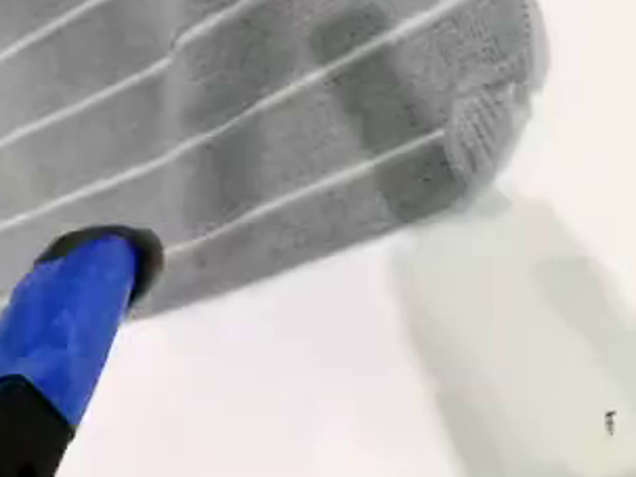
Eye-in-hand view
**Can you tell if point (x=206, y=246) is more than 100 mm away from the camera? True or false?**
True.

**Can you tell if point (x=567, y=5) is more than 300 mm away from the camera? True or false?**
False.

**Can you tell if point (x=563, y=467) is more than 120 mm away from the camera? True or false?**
True.

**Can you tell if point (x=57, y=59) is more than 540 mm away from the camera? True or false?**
False.

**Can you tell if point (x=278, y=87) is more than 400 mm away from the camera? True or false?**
False.

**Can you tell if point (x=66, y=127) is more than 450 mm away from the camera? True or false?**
False.

